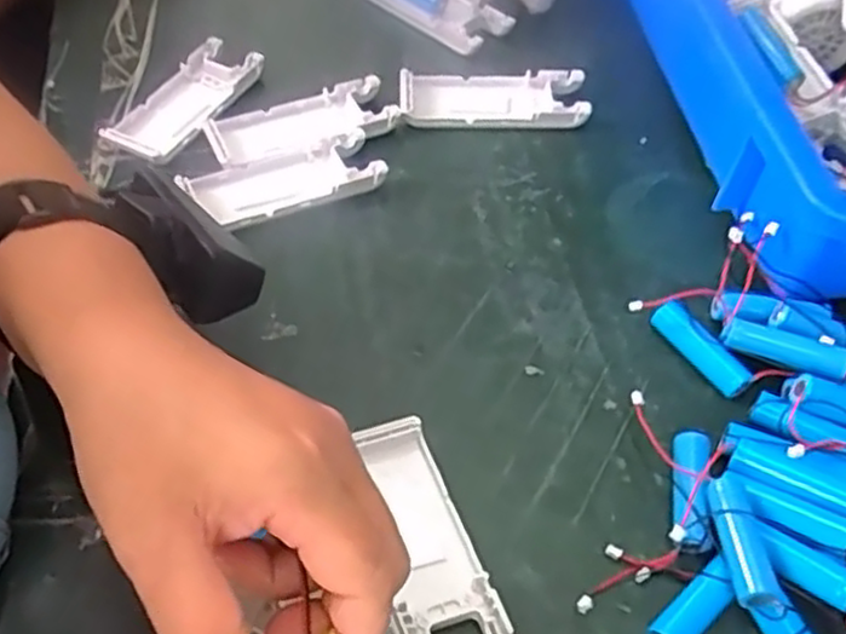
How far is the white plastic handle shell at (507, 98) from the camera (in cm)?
46.6
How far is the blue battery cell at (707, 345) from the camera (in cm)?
36.4
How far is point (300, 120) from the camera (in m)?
0.45
